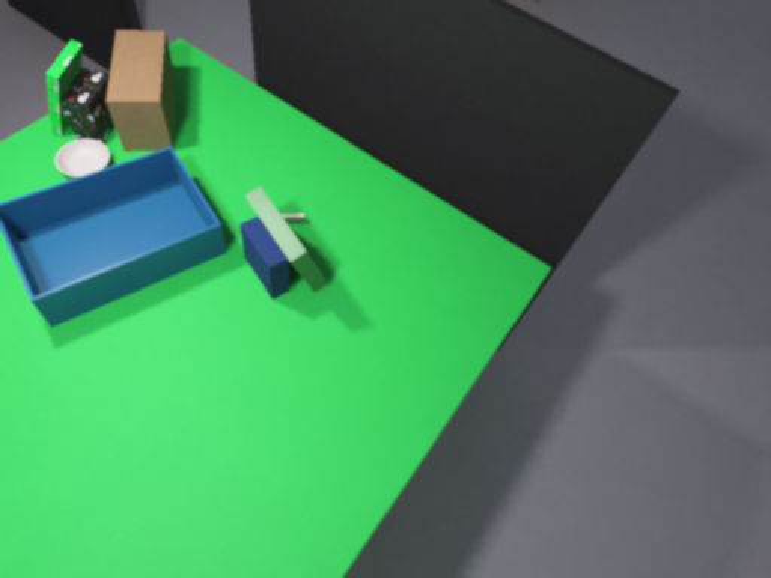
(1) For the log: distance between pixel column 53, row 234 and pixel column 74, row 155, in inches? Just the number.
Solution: 6
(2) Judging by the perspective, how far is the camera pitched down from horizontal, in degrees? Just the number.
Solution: 58
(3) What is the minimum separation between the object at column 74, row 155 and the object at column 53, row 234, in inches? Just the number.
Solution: 2
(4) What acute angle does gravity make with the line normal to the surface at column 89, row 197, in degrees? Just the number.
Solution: 90
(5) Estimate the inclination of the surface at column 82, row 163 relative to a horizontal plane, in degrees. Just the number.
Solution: 1
